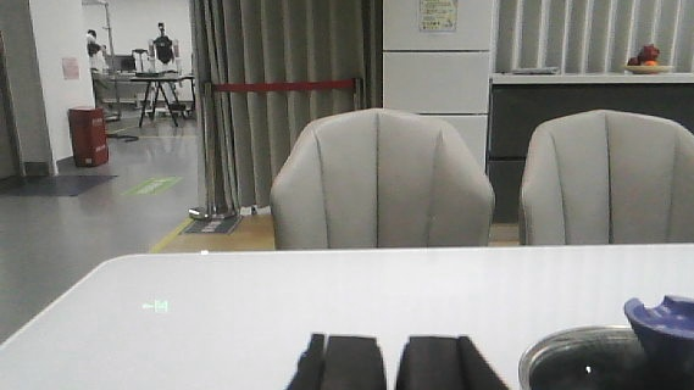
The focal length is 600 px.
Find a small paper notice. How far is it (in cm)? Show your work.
Pixel: (437, 5)
Edge pixels: (418, 4), (457, 4)
Size in the image = 457 - 418 = 39 px
Real size ≈ 19.6 cm
Depth = focal length * real size / size in the image = 600 * 19.6 / 39 = 301.5 cm
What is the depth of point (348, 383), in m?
0.098
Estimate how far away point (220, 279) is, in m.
0.771
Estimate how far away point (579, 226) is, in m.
1.350
